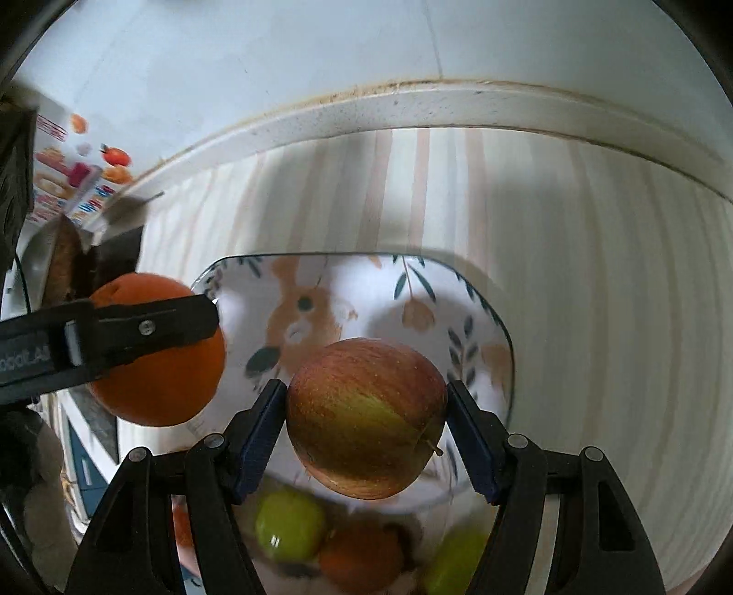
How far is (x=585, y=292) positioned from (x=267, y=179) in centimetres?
30.4

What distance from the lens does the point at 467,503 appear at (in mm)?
149

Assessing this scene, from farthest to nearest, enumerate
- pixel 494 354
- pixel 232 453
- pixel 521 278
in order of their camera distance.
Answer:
pixel 521 278 → pixel 494 354 → pixel 232 453

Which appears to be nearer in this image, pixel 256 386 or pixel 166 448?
pixel 256 386

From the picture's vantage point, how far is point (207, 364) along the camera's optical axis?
0.12 metres

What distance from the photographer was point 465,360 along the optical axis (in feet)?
0.52

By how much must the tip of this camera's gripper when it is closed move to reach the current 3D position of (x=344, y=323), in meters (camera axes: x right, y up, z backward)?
(-0.014, 0.027, -0.064)

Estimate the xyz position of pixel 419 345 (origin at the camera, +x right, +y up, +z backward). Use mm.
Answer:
(35, -22, -174)

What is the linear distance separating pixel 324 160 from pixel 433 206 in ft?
0.39

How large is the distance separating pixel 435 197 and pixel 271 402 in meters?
0.18

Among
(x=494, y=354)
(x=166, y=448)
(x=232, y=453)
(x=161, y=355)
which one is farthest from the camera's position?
(x=166, y=448)

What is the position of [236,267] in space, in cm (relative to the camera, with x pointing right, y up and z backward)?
(-10.6, 3.6, -21.6)

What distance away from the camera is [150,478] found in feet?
0.16

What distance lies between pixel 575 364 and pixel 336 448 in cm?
16.1

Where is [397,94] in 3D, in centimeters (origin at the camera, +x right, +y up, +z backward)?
(2.8, 17.9, -18.3)

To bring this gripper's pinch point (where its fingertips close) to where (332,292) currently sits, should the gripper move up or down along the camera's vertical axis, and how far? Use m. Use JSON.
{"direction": "up", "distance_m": 0.049}

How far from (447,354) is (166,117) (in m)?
0.38

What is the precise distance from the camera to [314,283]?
0.20 metres

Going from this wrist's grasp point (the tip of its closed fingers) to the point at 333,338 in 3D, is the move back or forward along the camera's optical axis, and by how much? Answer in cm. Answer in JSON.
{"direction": "forward", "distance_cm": 6.5}

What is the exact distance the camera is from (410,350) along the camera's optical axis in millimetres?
102

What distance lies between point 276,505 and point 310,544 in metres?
0.04

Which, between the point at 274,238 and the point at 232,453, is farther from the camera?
the point at 274,238

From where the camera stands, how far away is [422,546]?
14.9 centimetres

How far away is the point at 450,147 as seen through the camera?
20.2 centimetres

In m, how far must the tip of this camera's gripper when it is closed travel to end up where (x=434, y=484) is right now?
0.08

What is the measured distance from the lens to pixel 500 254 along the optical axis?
17.6cm
